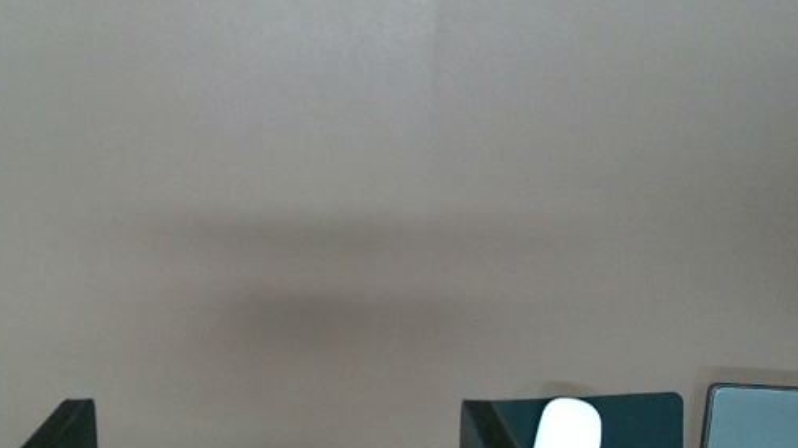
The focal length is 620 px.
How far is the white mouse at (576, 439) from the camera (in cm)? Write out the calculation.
Physical size ≈ 5.8 cm
Endpoints: (537, 432), (600, 444)
Size in pixels = sqrt((600 - 537)^2 + (444 - 432)^2) = 64 px
Depth = focal length * physical size / size in pixels = 620 * 5.8 / 64 = 56.2 cm
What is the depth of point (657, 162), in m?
0.544
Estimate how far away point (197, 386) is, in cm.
60.6
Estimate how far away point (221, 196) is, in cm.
57.4
